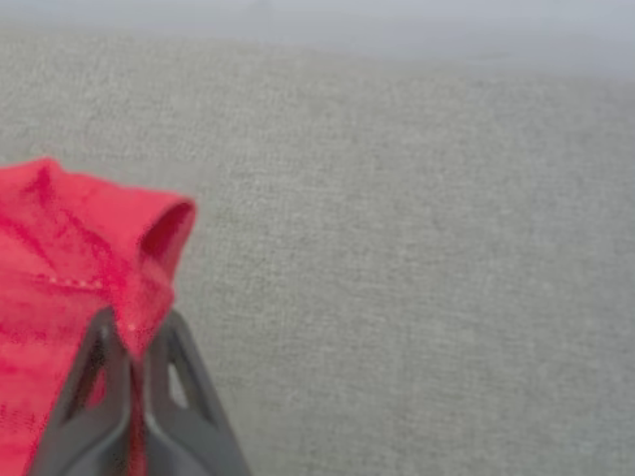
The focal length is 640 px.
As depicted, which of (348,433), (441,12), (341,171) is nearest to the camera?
(348,433)

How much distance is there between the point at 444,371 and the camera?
0.258m

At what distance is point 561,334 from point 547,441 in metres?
0.045

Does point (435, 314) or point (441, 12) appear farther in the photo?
point (441, 12)

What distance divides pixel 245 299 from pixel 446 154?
0.409 ft

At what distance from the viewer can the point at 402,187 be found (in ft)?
1.002

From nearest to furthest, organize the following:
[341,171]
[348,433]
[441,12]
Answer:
[348,433] < [341,171] < [441,12]

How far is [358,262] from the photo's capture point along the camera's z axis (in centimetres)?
27.8

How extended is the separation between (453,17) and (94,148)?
315 mm

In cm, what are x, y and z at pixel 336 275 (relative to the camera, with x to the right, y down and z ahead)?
(0.7, 1.5, 27.2)

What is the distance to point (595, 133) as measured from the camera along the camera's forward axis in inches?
13.82

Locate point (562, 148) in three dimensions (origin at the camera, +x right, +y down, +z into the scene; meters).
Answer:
(0.109, -0.041, 0.340)

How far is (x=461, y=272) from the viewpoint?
28.5 centimetres

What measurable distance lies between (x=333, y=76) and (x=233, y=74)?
0.169 feet

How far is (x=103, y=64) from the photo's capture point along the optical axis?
32.4 centimetres

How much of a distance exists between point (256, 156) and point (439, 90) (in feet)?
0.348

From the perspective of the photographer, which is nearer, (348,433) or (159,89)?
(348,433)

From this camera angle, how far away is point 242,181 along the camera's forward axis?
29.2 cm

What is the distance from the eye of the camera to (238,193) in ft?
0.940

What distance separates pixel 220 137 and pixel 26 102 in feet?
0.327

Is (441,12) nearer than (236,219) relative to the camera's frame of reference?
No

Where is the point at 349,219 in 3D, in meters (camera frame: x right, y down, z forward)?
(0.012, -0.008, 0.290)

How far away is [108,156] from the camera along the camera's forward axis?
0.285 m
